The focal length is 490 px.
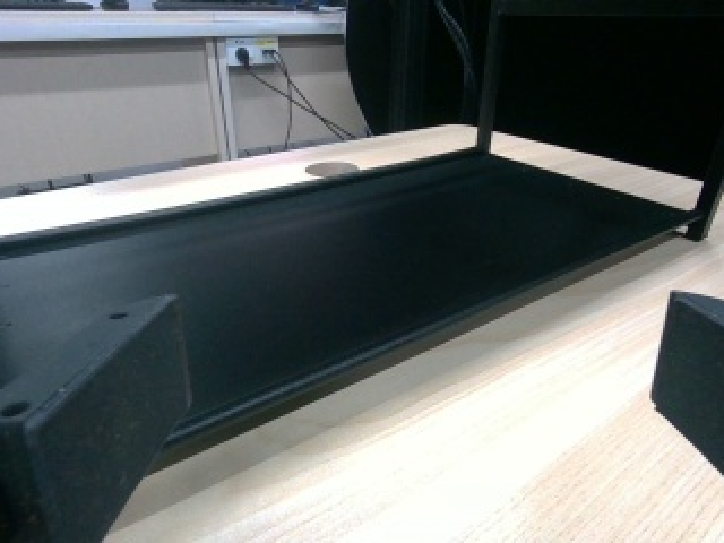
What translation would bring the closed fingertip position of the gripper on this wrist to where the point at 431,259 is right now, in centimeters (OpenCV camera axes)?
(1.5, -1.3, 8.8)

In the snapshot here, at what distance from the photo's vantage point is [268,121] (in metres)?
1.377

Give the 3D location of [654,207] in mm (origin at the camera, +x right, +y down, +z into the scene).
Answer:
(159, -35, 259)

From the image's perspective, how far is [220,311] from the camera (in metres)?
0.165

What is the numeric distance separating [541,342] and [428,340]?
41mm

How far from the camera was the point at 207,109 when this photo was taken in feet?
4.173

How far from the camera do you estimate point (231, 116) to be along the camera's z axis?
131.1cm

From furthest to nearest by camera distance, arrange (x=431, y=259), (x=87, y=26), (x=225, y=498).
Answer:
(x=87, y=26), (x=431, y=259), (x=225, y=498)

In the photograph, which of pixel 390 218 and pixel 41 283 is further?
pixel 390 218

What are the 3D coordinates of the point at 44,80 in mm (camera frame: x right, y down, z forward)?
(-665, -401, 1049)

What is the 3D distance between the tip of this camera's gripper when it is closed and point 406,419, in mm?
37

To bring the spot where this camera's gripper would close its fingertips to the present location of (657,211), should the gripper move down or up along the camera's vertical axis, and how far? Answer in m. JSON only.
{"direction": "up", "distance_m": 0.039}

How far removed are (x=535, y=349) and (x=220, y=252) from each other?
128 mm

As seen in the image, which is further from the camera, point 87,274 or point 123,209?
point 123,209

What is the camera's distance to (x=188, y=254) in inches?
7.98

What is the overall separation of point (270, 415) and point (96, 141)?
122.0 cm

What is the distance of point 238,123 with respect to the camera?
52.33 inches

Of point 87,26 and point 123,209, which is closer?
point 123,209

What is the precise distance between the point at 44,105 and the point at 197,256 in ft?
3.647

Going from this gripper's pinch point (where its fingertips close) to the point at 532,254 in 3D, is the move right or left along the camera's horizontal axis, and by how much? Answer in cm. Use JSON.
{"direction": "right", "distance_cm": 5.9}

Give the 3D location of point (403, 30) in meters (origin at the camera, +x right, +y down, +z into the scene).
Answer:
(0.102, -0.581, 1.179)

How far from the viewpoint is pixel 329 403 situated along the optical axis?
137 millimetres

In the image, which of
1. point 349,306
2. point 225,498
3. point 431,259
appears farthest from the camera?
point 431,259

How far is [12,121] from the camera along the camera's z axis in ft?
3.413

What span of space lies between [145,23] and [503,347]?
4.097 ft

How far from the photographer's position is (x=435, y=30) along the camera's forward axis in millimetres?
1197

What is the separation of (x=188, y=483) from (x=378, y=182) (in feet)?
0.686
